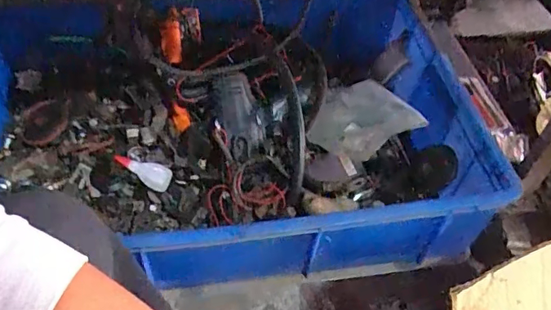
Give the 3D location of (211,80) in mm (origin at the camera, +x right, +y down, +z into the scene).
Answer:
(-95, -111, 757)

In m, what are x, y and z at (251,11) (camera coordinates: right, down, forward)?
(-0.040, -0.243, 0.860)

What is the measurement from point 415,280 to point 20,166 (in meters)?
0.679

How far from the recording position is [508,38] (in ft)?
4.100

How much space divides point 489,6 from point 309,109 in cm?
96.2

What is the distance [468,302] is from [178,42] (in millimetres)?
553

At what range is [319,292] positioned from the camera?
942mm

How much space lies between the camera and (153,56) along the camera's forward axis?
30.49 inches

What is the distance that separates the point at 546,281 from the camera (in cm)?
62.0

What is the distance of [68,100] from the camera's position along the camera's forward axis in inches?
32.85

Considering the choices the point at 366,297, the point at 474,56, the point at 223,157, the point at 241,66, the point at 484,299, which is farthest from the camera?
the point at 474,56

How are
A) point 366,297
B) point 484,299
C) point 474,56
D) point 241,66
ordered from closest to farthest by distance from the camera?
point 484,299 → point 241,66 → point 366,297 → point 474,56

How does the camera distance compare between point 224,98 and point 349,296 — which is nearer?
point 224,98

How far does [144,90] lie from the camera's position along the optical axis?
78.6 cm

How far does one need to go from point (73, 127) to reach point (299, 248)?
418mm

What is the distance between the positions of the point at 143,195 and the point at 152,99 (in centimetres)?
14.9

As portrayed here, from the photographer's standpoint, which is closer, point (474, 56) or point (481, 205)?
point (481, 205)

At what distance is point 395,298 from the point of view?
2.981 feet

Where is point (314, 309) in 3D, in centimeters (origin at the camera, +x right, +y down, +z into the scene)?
(7.1, 28.1, 93.2)

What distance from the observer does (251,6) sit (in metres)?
0.851

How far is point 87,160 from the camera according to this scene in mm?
774

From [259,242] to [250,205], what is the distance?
0.080 meters

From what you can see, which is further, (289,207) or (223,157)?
(223,157)
